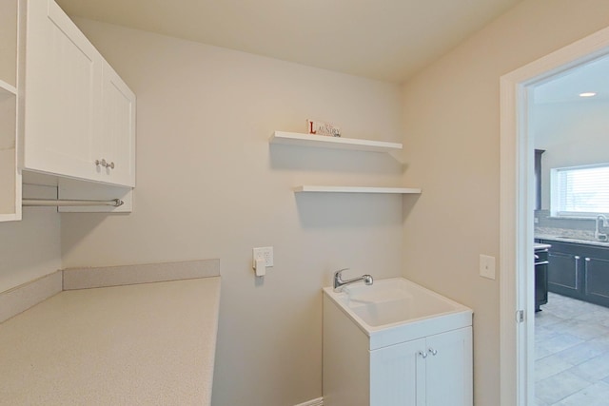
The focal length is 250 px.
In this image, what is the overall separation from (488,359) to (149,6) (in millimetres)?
2628

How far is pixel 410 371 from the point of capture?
134 cm

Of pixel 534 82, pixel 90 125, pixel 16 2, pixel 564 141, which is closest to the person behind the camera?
pixel 16 2

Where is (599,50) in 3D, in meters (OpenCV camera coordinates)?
(1.15, -0.59, 0.98)

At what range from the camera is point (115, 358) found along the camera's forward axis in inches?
30.7

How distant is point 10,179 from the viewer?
66cm

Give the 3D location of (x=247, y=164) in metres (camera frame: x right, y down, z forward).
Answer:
(-0.38, -0.25, 1.67)

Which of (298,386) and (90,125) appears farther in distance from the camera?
(298,386)

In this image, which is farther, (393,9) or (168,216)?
(168,216)

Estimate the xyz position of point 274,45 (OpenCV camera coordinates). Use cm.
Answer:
(-19, -100, 159)

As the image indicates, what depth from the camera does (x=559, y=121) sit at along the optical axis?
3984 millimetres

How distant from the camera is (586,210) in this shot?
153 inches

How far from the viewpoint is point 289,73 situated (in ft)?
5.85

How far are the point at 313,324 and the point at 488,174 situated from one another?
1472mm

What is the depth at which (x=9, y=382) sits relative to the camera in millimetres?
674

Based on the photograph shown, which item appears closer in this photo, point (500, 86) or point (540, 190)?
point (500, 86)

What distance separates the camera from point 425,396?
4.51 feet

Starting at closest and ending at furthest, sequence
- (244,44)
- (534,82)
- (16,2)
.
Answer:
(16,2) < (534,82) < (244,44)

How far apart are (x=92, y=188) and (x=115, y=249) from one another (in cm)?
36

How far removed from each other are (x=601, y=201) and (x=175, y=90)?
5.61m

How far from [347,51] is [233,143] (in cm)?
96

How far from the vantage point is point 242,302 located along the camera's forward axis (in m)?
1.66

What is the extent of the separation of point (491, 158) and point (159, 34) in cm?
204
